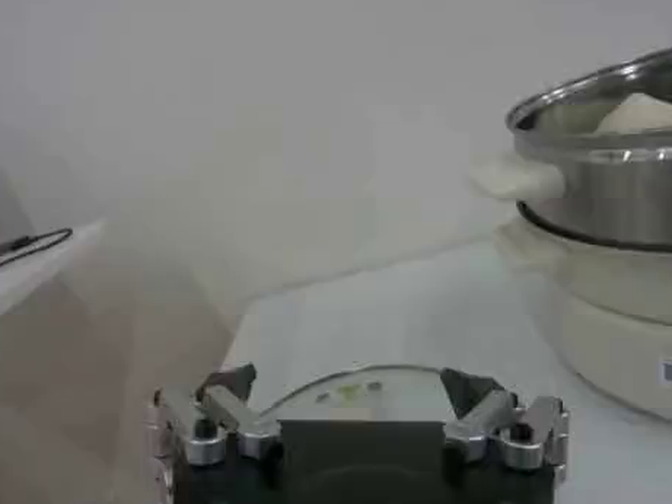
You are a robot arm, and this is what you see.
Depth of the spot at (x=665, y=44) from the viewer?
The spot at (x=665, y=44) sits about 23.5 inches away.
So how far away from us is the spot at (x=388, y=226) in this picture?
Roughly 28.8 inches from the viewpoint.
What's the camera depth reading for the spot at (x=149, y=313)?
Around 32.9 inches.
What's the range from the camera to the spot at (x=503, y=48)?
Close to 24.4 inches.
What distance is the spot at (x=21, y=66) from the camera at?
Depth: 27.2 inches.
How far from the spot at (x=149, y=313) is the spot at (x=21, y=66)?
Roughly 16.9 inches in a straight line.
